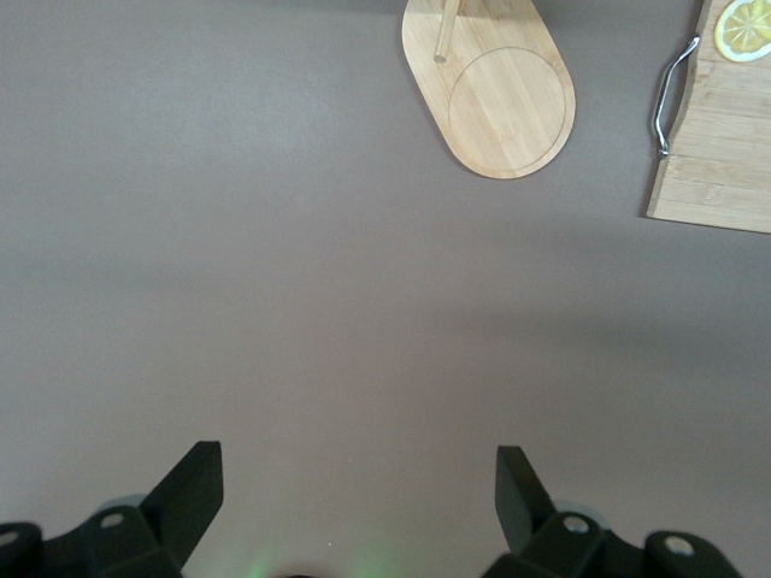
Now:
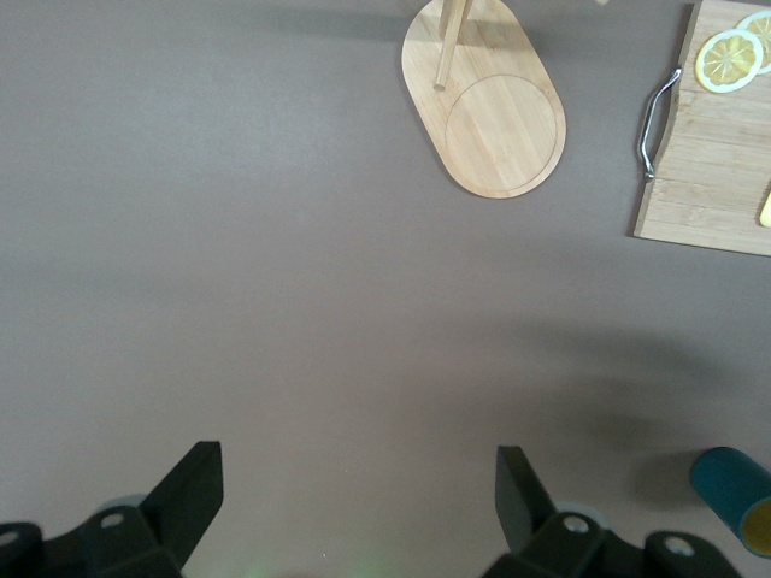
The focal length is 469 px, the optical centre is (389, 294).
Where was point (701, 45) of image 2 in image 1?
[722, 10]
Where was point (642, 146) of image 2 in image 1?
[656, 121]
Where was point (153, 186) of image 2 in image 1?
[147, 171]
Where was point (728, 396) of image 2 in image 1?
[744, 382]
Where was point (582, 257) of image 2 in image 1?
[592, 239]
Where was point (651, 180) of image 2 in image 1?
[665, 157]
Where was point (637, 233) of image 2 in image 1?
[651, 213]
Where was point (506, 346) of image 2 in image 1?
[513, 332]
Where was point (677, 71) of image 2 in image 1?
[695, 40]
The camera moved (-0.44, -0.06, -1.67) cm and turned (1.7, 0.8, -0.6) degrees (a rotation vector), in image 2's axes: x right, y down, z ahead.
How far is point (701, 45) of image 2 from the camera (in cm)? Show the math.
Match in image 1: (722, 10)
Lens distortion: small
Corrected for the turn = (722, 10) rotated by (-1.7, -0.8, 0.6) degrees = (710, 35)
Disparity in y = 35 - 45 = -10 px
Pixels from centre = 35 - 294 = -259 px
Depth = (focal length * move down - pixels from centre * move ahead) / disparity = (469 * (-0.06) - (-259) * (-1.67)) / (-10) = (-28.14 - 432.53) / (-10) = -460.67 / (-10) = 46.1 cm
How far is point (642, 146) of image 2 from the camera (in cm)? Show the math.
Match in image 1: (656, 121)
Lens distortion: small
Corrected for the turn = (656, 121) rotated by (-1.7, -0.8, 0.6) degrees = (646, 141)
Disparity in y = 141 - 146 = -5 px, too small to triangulate
Depth by eye: about 50.4 cm
